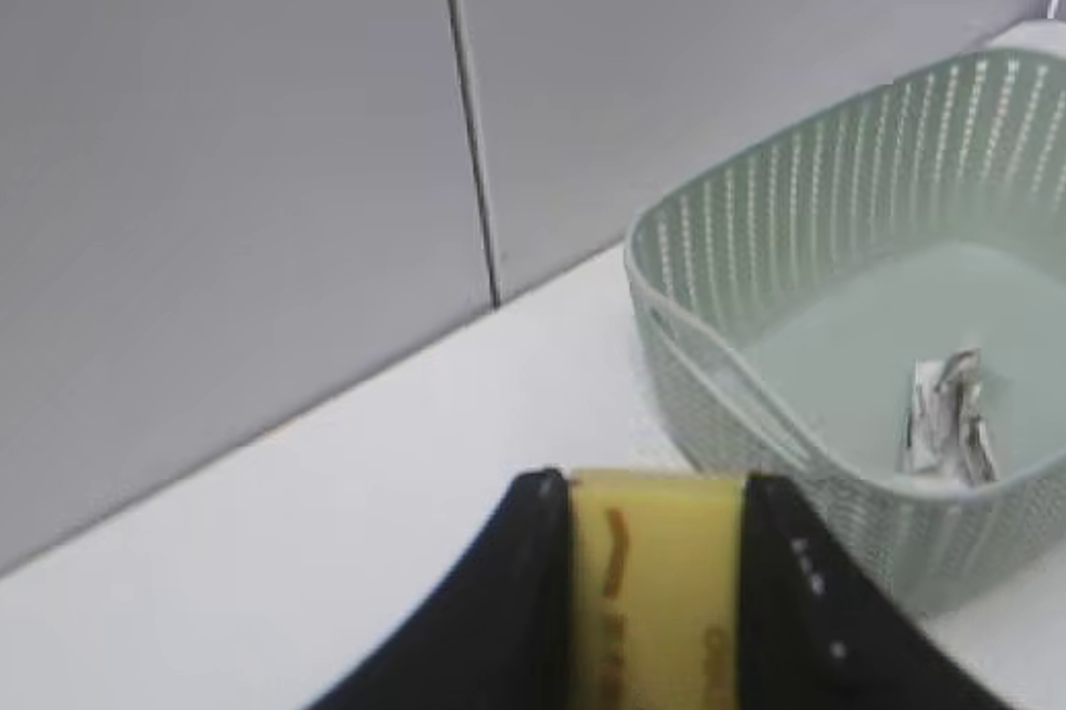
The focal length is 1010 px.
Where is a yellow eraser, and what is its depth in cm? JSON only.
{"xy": [651, 643], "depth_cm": 10.8}
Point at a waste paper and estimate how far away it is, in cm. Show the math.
Location: (947, 418)
Opposite edges: (906, 427), (981, 416)
Size in pixels = sqrt((981 - 906)**2 + (427 - 416)**2) = 76 px
Real size ~ 2.5 cm
Distance = focal length * real size / size in pixels = 1010 * 2.5 / 76 = 33.2 cm
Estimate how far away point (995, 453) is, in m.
0.36
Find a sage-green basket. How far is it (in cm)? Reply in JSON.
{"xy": [797, 264], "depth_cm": 39.4}
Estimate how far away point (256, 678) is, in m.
0.30
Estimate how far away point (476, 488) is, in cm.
34.8
